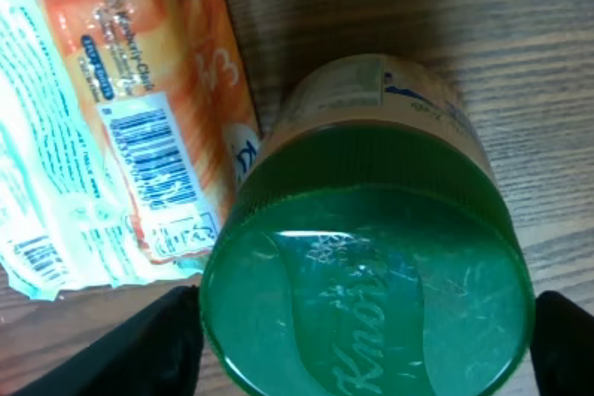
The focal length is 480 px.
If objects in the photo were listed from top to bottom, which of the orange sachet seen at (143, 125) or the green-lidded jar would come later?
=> The green-lidded jar.
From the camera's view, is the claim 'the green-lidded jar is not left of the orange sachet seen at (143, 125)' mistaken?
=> No.
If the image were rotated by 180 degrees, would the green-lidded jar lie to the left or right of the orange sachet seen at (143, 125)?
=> Left.
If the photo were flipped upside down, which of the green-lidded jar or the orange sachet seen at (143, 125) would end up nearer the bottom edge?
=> The orange sachet.
